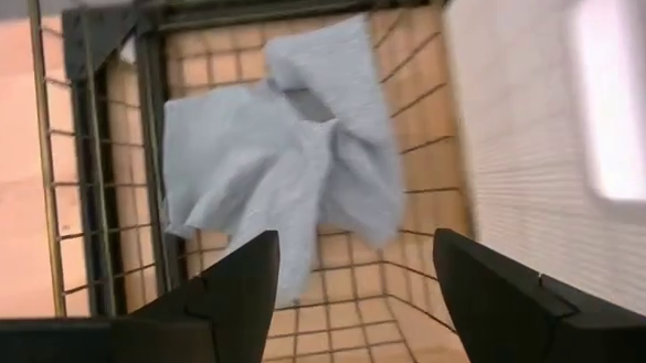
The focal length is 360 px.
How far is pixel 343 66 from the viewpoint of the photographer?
0.936 ft

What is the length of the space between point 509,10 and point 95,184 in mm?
327

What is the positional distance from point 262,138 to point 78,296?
20.8 centimetres

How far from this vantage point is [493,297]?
2.96 inches

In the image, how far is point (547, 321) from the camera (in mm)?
60

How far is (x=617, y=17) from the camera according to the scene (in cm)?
12.7

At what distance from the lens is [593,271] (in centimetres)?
15.6

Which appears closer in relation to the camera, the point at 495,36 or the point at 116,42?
the point at 495,36

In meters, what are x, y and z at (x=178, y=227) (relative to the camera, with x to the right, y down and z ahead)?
(-0.114, 0.037, 0.281)

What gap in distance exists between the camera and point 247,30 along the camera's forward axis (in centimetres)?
32.0

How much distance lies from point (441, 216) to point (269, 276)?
0.248 metres

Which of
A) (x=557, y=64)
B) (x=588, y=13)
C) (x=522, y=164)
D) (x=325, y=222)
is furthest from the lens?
(x=325, y=222)

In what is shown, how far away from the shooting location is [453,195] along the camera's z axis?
0.312 meters

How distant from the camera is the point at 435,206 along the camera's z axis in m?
0.312

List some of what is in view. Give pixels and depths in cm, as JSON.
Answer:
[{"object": "grey cloth", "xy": [285, 152], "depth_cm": 28.7}]

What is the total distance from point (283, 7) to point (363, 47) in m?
0.086

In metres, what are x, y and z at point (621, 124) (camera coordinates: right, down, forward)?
(0.108, -0.021, 0.129)
